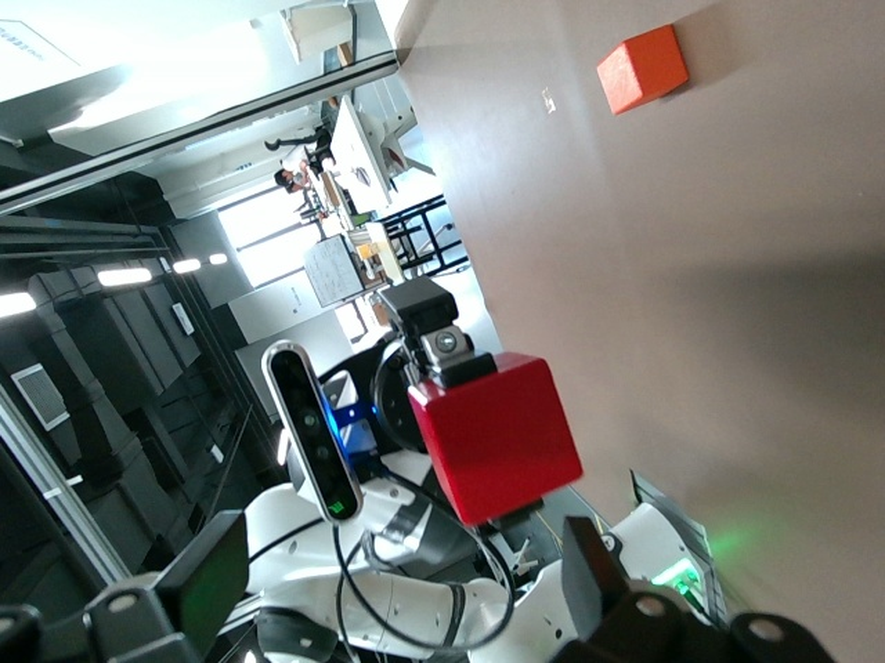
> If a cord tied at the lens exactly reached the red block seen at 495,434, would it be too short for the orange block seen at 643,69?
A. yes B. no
A
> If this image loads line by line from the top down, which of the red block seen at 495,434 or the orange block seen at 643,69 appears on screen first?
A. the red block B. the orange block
B
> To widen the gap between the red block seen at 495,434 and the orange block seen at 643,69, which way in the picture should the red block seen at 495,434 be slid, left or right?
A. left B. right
A
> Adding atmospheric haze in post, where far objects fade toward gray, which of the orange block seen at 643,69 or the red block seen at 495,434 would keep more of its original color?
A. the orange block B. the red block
B
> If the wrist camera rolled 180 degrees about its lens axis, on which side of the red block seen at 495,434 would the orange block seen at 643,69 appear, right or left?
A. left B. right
A
